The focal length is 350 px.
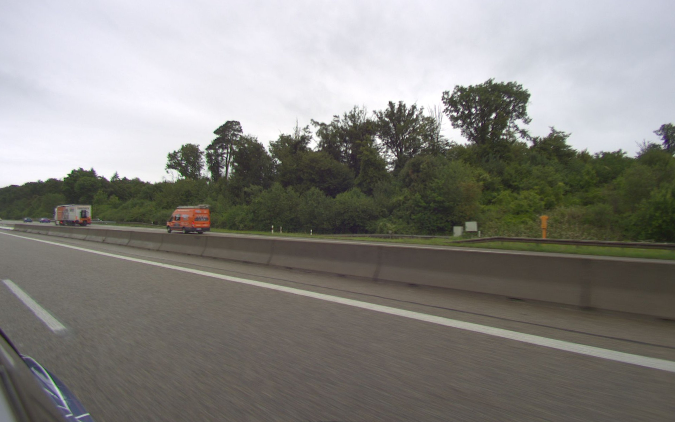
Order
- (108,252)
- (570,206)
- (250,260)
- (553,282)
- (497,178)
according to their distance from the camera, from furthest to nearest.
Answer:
(497,178) → (570,206) → (108,252) → (250,260) → (553,282)

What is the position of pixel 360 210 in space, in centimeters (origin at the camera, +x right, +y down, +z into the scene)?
(388, 15, 4746)

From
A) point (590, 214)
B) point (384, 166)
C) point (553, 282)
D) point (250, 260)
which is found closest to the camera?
point (553, 282)

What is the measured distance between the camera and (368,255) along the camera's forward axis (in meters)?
8.47

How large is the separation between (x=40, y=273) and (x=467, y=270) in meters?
10.9

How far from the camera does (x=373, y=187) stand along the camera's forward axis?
6451 centimetres

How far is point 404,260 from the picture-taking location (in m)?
7.82

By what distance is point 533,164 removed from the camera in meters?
60.2

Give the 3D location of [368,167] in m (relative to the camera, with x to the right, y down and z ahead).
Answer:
(6.89, -7.76, 65.97)

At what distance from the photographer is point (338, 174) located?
70354mm

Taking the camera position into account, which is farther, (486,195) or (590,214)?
(486,195)

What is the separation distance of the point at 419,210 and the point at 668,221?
2515 centimetres

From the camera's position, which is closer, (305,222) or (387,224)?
(387,224)

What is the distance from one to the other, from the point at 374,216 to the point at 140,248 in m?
35.3

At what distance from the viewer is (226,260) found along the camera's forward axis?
12.1 meters

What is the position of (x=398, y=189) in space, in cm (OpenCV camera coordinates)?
(1003, -304, 5352)

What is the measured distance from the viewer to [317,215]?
160ft

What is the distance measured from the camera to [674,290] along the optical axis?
16.3 feet

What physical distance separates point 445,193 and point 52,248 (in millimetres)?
40562

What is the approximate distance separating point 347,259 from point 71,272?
24.9 ft

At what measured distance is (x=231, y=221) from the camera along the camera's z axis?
5748cm

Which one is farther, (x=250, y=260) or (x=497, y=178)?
(x=497, y=178)

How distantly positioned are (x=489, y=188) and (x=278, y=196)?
109 ft
